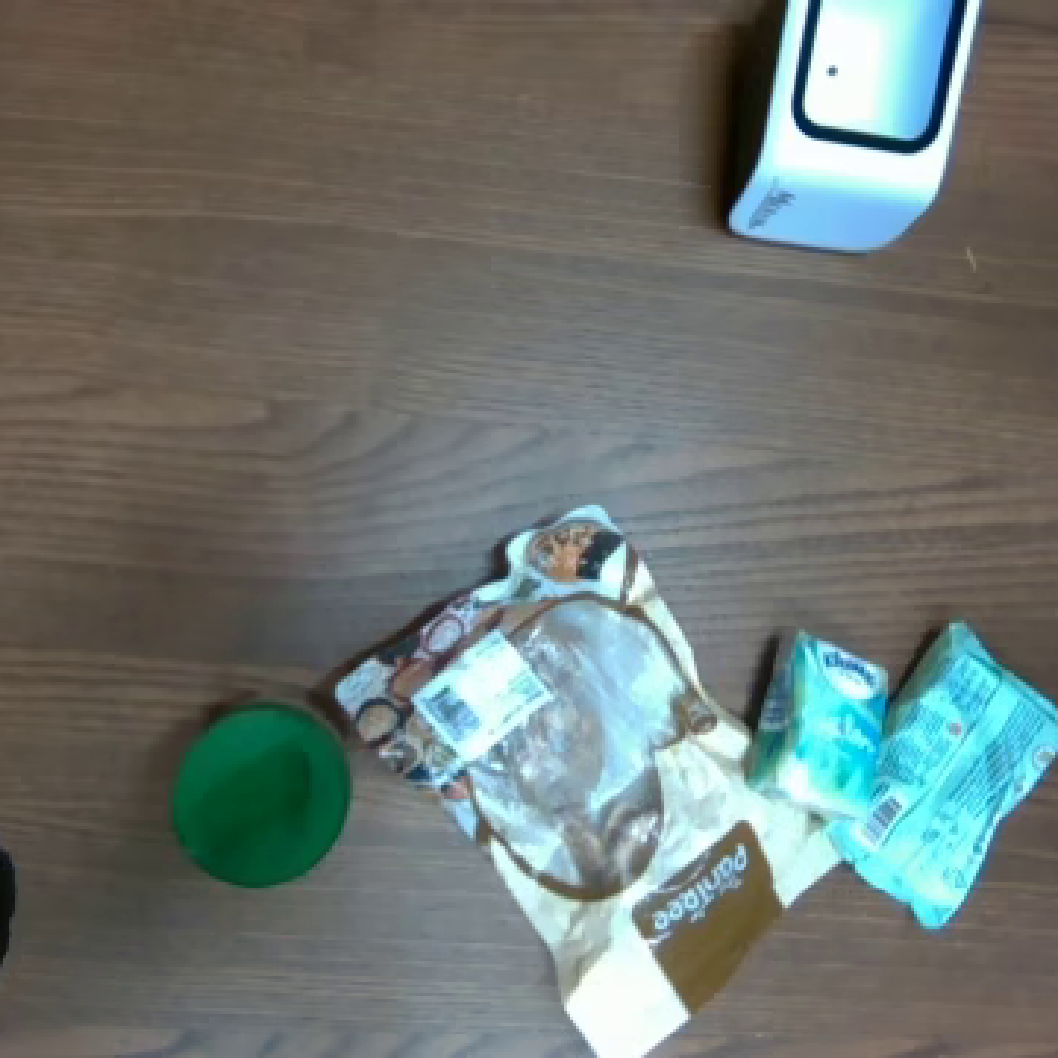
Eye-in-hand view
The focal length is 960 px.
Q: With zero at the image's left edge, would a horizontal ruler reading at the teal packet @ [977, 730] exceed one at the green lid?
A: Yes.
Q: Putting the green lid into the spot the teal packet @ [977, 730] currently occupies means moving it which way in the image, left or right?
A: Right.
